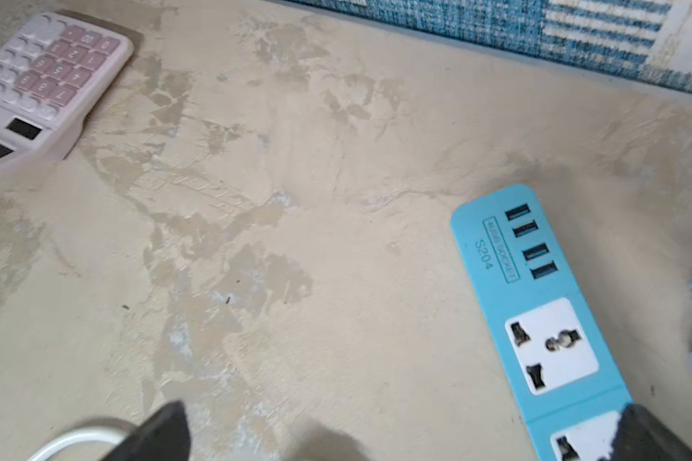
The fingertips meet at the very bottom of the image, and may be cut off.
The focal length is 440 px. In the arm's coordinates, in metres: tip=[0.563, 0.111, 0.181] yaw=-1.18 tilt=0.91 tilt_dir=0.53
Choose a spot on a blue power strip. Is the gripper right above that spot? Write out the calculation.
Blue power strip: pixel (572, 395)
Going straight down, the gripper lands at: (454, 419)
Error right in the image ≈ 0.058 m
Error up in the image ≈ 0.012 m
Image right, in the arm's axes = (cos(yaw), sin(yaw)) = (cos(-1.18), sin(-1.18)) = (0.381, -0.925)
Image up, in the arm's axes = (-sin(yaw), cos(yaw)) = (0.925, 0.381)
Move = error right × image right + error up × image up = 0.058 × (0.381, -0.925) + 0.012 × (0.925, 0.381) = (0.033, -0.049) m
Target = tip + move = (0.563, 0.111) + (0.033, -0.049) = (0.596, 0.062) m
Length of the move = √(0.033² + (-0.049)²) = 0.059 m
Lined up (within 0.02 m)? 0.059 ≥ 0.02, so no
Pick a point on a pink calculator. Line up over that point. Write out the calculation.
Pink calculator: pixel (9, 121)
Going straight down, the gripper lands at: (454, 419)
Error right in the image ≈ -0.333 m
Error up in the image ≈ 0.188 m
Image right, in the arm's axes = (cos(yaw), sin(yaw)) = (cos(-1.18), sin(-1.18)) = (0.381, -0.925)
Image up, in the arm's axes = (-sin(yaw), cos(yaw)) = (0.925, 0.381)
Move = error right × image right + error up × image up = -0.333 × (0.381, -0.925) + 0.188 × (0.925, 0.381) = (0.047, 0.380) m
Target = tip + move = (0.563, 0.111) + (0.047, 0.380) = (0.610, 0.491) m
Length of the move = √(0.047² + 0.380²) = 0.383 m
Already lined up (within 0.02 m)? 0.383 ≥ 0.02, so no
